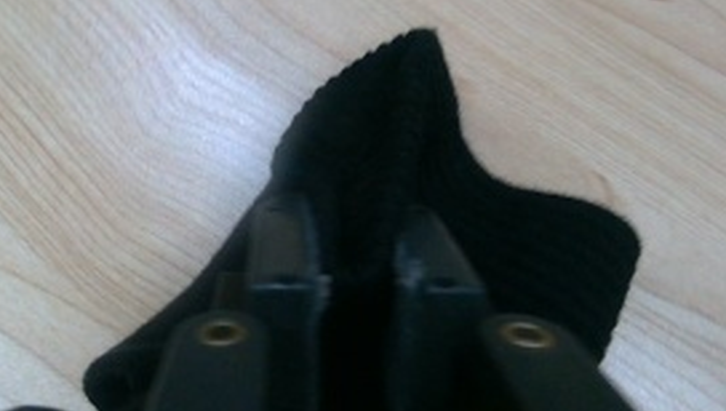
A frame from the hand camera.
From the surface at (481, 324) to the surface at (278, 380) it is 2.7 centimetres.
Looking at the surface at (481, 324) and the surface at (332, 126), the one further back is the surface at (332, 126).
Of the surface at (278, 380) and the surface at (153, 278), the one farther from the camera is the surface at (153, 278).
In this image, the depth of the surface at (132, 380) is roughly 7.8 centimetres.
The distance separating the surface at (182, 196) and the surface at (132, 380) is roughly 5.3 centimetres.
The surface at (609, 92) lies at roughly 15.4 centimetres from the camera.
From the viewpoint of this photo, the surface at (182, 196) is 12.4 centimetres away.
